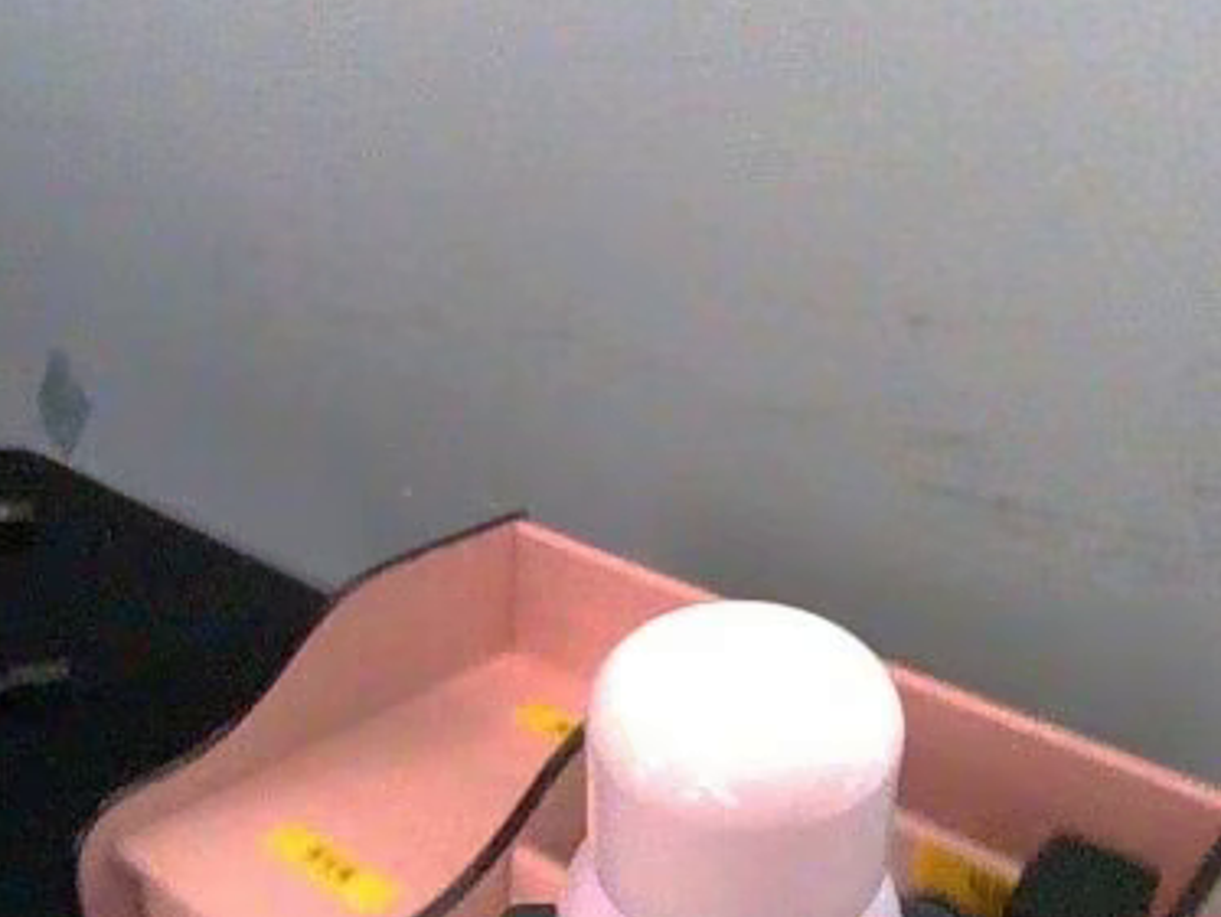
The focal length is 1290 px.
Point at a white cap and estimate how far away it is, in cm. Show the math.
Position in the image: (749, 726)
Edge pixels: (589, 779), (896, 779)
Apparent span = 896 - 589 = 307 px
Real span ≈ 3.0 cm
Depth = focal length · real span / apparent span = 1290 · 3.0 / 307 = 12.6 cm
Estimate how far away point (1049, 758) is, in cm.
36.9
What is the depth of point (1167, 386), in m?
0.41
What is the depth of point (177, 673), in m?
0.64
